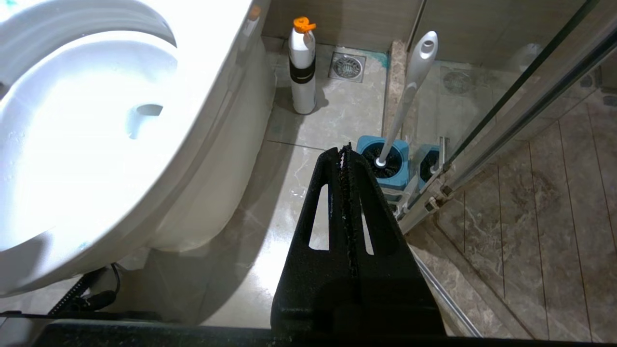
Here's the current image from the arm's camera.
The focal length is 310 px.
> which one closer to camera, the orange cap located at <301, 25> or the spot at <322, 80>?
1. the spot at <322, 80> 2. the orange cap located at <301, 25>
2
